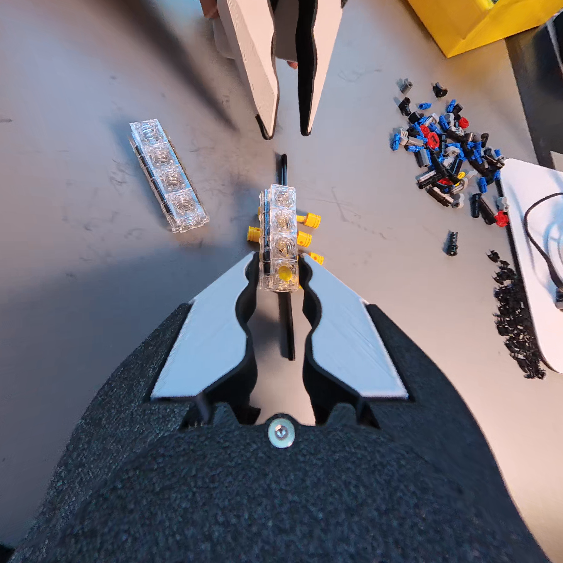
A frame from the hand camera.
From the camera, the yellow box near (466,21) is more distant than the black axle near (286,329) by 8.1 cm.
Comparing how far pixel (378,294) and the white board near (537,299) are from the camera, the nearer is pixel (378,294).
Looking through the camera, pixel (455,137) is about 24.3 cm away.
